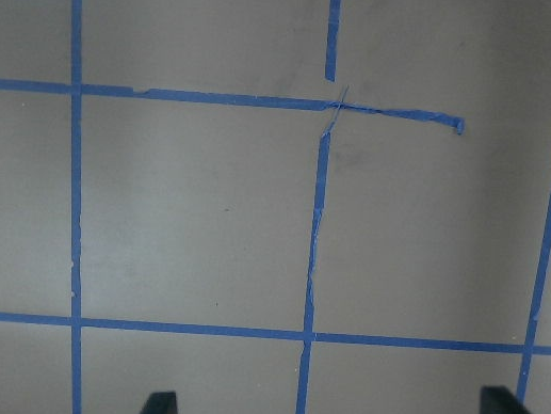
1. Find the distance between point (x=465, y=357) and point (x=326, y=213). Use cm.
Approximately 21.8 centimetres
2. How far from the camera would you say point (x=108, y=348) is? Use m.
Approximately 0.527 metres
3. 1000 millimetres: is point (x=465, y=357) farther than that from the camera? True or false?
False
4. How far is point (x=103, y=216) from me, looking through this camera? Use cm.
Approximately 50.5 centimetres
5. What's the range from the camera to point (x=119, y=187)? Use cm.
Approximately 50.0 centimetres
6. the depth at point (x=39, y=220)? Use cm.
Approximately 50.7 centimetres
